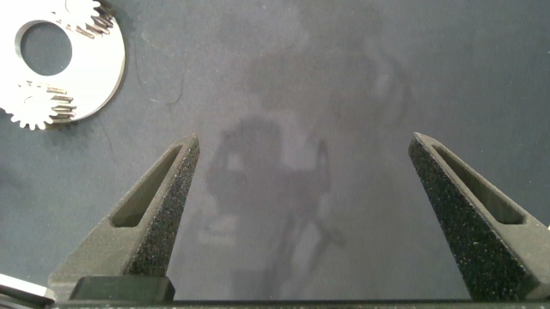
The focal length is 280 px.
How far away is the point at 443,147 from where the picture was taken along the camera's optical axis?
4.37 inches

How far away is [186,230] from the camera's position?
0.974ft

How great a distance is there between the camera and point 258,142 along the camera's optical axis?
11.50 inches

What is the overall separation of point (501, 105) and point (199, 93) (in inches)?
12.97

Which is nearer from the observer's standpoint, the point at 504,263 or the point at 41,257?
the point at 504,263

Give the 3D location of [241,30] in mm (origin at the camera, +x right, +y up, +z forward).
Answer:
(-37, 124, 277)

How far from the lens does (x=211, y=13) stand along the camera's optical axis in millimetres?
273

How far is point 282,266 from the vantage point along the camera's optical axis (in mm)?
311

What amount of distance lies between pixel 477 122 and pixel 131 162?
1.233ft

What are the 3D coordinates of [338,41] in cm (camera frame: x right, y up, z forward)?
(6.1, 11.7, 28.6)

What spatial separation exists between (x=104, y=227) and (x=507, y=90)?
39.1cm

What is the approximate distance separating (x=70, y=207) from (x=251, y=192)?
0.611 feet

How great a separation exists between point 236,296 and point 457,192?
284mm

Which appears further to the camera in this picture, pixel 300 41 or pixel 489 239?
pixel 300 41

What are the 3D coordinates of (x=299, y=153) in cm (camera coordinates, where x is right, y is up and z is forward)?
(2.2, 0.2, 29.7)

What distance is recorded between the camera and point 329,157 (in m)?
0.30

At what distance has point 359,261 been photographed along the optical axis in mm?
318

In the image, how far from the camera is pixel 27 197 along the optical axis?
11.01 inches

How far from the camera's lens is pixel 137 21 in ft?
0.88

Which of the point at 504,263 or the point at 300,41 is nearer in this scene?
the point at 504,263

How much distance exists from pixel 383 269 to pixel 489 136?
0.633 feet
